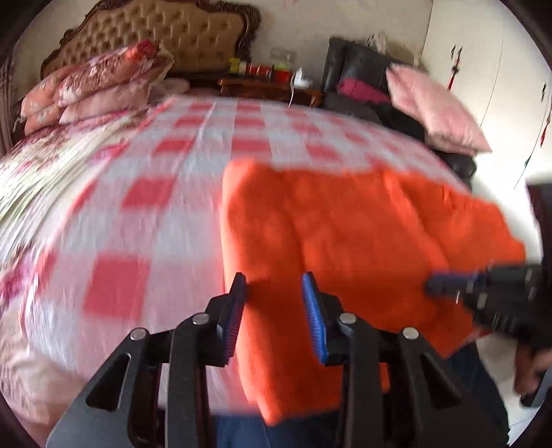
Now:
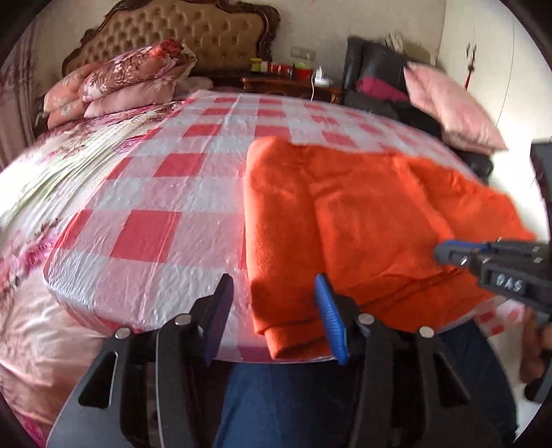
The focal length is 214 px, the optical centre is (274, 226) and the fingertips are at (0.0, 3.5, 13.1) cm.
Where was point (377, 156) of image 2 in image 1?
[366, 175]
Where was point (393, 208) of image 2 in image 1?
[383, 236]
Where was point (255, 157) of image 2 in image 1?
[232, 186]
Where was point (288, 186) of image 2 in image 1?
[269, 221]
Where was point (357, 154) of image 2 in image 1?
[345, 174]
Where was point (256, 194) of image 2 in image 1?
[235, 234]
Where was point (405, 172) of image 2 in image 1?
[395, 193]
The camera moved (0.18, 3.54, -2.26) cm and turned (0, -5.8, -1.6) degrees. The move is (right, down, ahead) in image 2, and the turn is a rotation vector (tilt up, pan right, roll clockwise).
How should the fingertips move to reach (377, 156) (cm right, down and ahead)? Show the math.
In image 1: (366, 175)
Lens distortion: too large to triangulate
Depth by eye ≈ 25.5 cm
Right of the camera ≈ 14.0 cm
Down from the camera ≈ -9.5 cm
From the fingertips = (right, down, depth) - fingertips = (14.0, -9.5, 25.5) - (0.0, 3.5, 13.1) = (14.0, -13.0, 12.4) cm
Between the fingers? no
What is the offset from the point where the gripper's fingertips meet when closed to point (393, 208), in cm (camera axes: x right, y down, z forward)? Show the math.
In image 1: (383, 236)
Lens distortion: too large to triangulate
Depth by eye ≈ 19.4 cm
Right of the camera ≈ 12.1 cm
Down from the camera ≈ -1.9 cm
From the fingertips = (right, down, depth) - fingertips = (12.1, -1.9, 19.4) - (0.0, 3.5, 13.1) = (12.1, -5.4, 6.3) cm
Between the fingers? no
